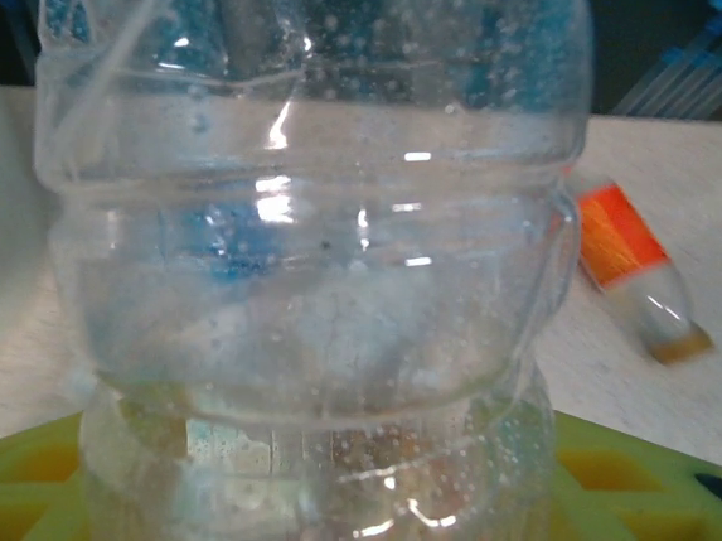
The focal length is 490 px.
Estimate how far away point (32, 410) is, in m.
0.30
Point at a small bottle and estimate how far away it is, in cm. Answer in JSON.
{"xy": [623, 256], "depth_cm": 39.3}
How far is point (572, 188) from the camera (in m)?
0.49
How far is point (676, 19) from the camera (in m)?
0.46
